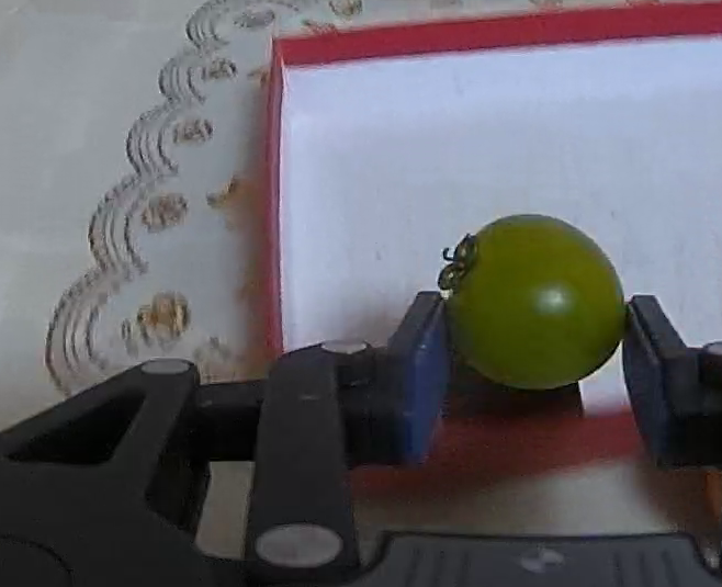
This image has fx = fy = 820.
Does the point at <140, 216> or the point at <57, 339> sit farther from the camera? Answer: The point at <140, 216>
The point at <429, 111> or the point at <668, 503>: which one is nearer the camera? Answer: The point at <668, 503>
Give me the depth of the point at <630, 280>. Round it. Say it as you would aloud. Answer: Twenty-five centimetres
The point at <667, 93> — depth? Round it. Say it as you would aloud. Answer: Thirty-two centimetres
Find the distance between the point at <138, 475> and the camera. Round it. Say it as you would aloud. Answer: Eight centimetres
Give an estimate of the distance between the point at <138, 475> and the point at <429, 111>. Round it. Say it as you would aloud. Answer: Twenty-six centimetres
